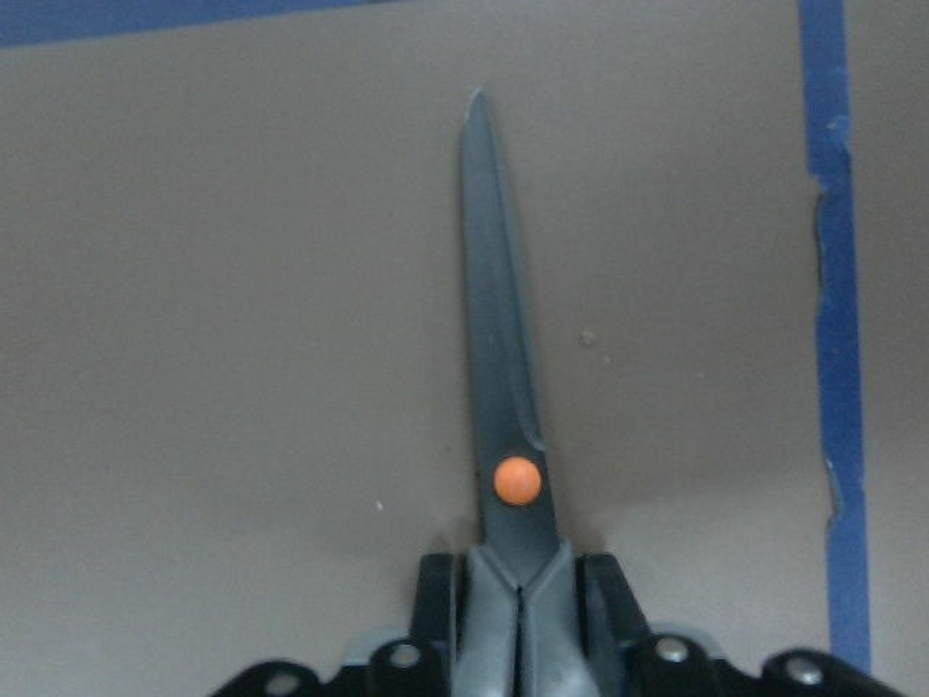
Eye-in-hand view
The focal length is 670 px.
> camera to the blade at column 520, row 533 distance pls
Maybe 14.5 cm.
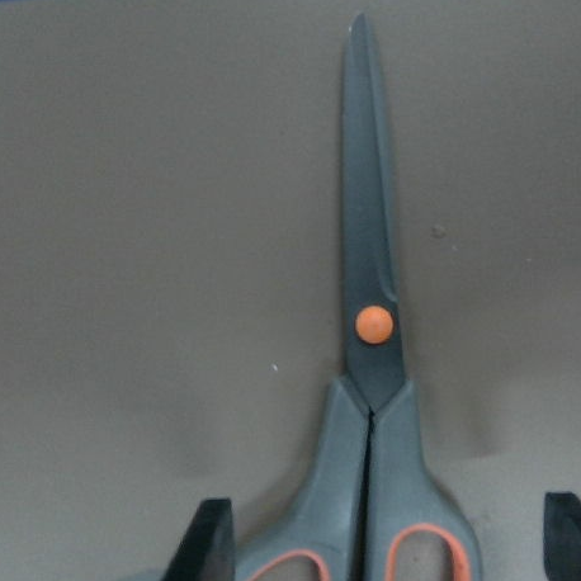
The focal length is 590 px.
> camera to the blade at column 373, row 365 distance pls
Maybe 16.2 cm.
